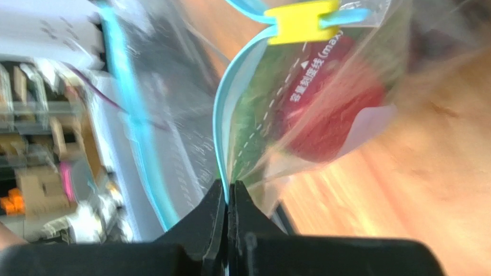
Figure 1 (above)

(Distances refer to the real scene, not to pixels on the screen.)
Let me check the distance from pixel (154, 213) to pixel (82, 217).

around 49.4 cm

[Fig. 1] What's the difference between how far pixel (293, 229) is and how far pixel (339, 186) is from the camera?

around 5.2 cm

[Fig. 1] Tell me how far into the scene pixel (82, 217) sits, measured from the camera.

around 101.4 cm

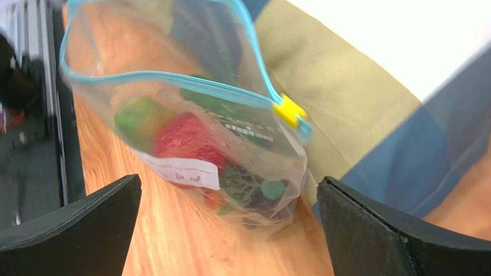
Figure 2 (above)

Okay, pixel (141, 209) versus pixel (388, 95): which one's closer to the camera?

pixel (388, 95)

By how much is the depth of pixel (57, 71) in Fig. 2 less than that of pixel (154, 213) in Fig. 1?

12.3 cm

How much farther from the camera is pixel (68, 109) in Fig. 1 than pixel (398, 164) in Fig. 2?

395.5 cm

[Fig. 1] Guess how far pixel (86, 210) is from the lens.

around 102.8 cm

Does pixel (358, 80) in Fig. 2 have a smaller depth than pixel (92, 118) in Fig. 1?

yep

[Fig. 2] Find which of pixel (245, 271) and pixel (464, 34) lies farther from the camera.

pixel (245, 271)

